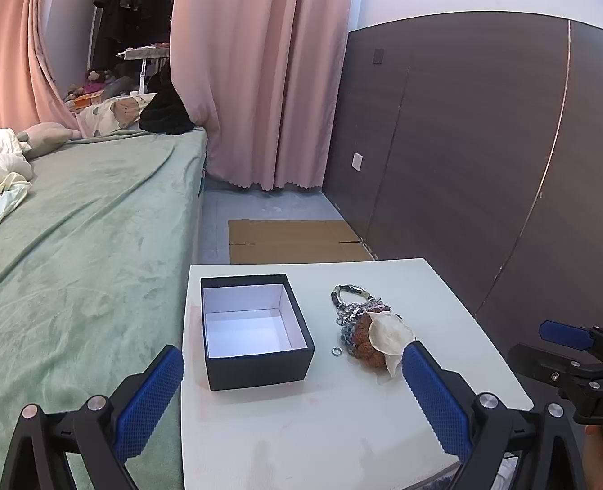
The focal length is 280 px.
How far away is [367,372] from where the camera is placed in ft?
0.985

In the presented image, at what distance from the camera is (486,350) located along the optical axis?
1.104ft

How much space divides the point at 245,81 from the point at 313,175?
78.1 cm

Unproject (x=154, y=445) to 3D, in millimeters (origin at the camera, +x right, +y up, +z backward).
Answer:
(-138, -187, -181)

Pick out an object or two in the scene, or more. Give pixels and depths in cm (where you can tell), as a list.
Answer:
- white table [315,451]: 20.9 cm
- small metal ring [335,352]
- dark wall panel [495,159]: 65.8 cm
- open black box [253,330]: 32.8 cm
- green blanket [68,271]: 34.3 cm

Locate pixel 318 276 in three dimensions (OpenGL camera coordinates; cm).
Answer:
(2.7, -5.2, -44.5)

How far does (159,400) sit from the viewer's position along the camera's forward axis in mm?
76

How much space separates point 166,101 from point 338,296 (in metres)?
1.495

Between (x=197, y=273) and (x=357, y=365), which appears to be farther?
(x=197, y=273)

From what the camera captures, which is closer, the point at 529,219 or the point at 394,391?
the point at 394,391

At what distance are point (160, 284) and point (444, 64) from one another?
1144 millimetres

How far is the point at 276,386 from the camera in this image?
10.59 inches

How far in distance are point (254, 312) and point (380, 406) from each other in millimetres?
199

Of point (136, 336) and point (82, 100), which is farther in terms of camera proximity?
point (82, 100)

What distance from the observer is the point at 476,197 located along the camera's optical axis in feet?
2.454

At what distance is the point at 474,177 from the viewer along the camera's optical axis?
0.748 m

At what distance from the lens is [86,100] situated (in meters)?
1.210

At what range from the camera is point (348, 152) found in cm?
159.7
